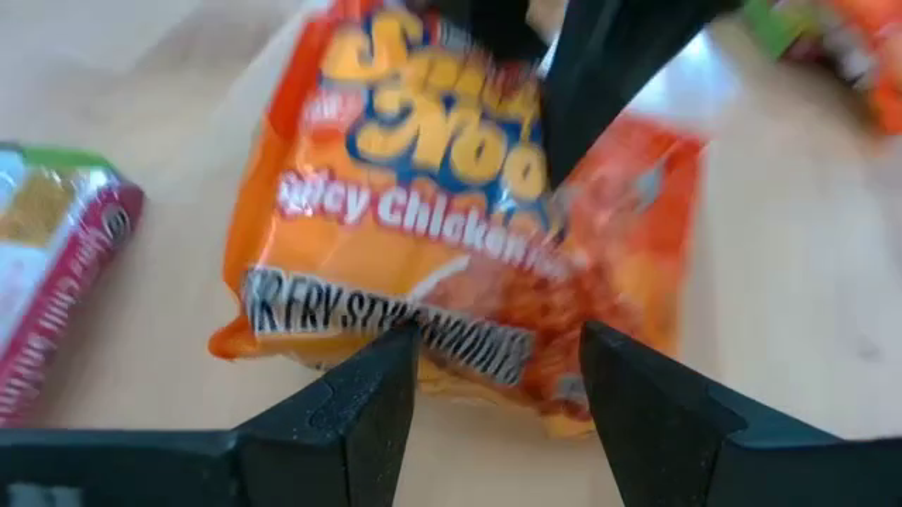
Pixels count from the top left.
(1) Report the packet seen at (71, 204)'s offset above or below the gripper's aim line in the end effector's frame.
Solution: up by 2.1 centimeters
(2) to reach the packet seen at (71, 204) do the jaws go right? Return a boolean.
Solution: false
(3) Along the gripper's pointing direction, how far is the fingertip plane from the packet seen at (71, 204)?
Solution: roughly 4.7 centimeters
